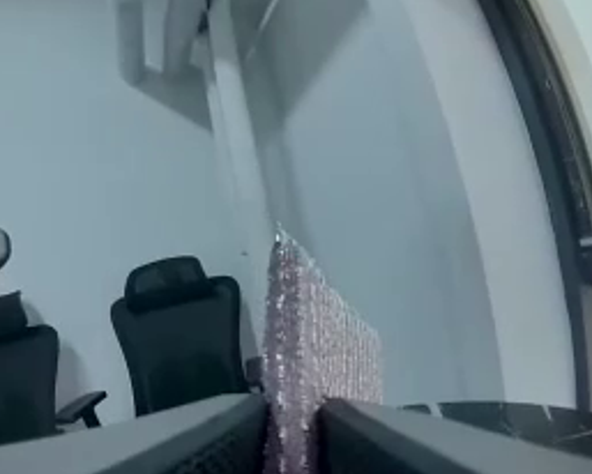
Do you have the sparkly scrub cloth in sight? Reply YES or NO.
YES

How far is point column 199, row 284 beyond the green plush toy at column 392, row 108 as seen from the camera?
green plush toy not visible

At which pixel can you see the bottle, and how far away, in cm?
not in view

